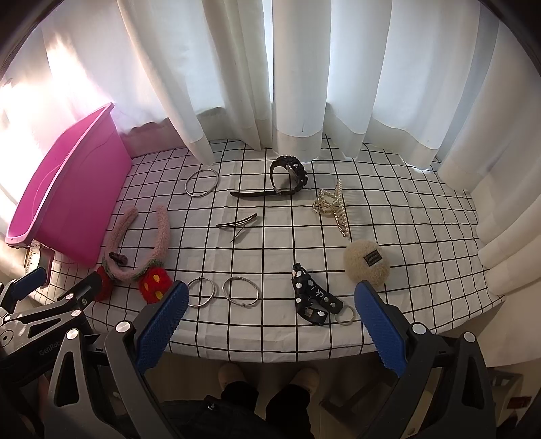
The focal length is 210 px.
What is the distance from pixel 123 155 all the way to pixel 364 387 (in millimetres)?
1354

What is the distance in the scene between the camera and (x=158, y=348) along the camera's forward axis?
0.234 feet

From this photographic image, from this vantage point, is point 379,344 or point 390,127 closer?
point 379,344

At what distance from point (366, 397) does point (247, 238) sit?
1.073 metres

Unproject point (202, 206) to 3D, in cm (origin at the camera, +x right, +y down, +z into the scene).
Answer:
(-12.8, -4.4, 36.6)

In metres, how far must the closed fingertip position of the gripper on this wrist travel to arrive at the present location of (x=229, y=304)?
0.180

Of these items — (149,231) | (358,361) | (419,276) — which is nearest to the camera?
(419,276)

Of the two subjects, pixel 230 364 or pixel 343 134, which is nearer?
pixel 343 134

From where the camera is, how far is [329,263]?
306mm

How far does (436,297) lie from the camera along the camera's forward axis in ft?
0.854

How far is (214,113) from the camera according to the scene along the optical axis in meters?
0.400

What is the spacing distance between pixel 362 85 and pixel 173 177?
1.365 ft

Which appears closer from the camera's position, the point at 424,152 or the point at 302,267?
the point at 302,267

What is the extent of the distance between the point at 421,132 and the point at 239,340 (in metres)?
0.516

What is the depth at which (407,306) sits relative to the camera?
0.859ft

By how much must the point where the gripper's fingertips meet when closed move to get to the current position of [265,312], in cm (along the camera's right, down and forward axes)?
(-1.0, 7.8, 14.7)

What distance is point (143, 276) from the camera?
10.56 inches

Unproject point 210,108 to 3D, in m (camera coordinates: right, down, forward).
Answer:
(-0.134, -0.267, 0.385)

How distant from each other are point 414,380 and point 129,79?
22.61 inches

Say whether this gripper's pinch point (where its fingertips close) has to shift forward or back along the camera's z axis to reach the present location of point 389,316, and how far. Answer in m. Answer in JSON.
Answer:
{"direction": "back", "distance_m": 0.056}

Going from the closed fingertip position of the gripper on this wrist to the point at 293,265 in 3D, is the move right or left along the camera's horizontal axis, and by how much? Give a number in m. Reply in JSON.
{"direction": "right", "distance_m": 0.030}

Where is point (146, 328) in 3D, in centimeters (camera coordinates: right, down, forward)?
(-5.2, 4.1, 6.8)

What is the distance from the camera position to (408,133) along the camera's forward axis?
14.05 inches

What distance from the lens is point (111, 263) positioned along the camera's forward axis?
0.287 metres

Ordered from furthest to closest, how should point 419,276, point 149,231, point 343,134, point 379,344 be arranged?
point 343,134, point 149,231, point 419,276, point 379,344

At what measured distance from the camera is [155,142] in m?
0.442

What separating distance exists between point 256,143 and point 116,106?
14.43 inches
